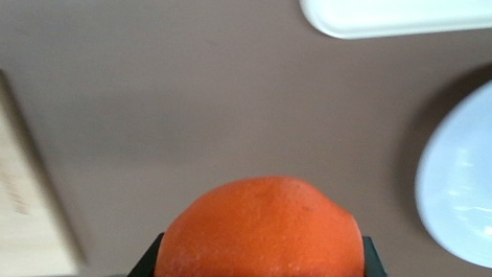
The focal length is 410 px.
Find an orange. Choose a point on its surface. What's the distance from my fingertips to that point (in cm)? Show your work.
Where the fingertips would meet: at (265, 266), depth ≈ 16.4 cm
Orange: at (260, 262), depth ≈ 11.8 cm
Ahead = object depth − fingertip depth = 11.8 − 16.4 = -4.6 cm
Right of the fingertips ≈ 0.2 cm
Down from the fingertips ≈ -1.8 cm
Total distance = √(ahead² + right² + down²) = √((-4.6)² + 0.2² + (-1.8)²) = 4.9 cm
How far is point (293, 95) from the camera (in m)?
0.370
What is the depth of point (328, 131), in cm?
38.4
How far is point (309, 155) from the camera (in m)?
0.396
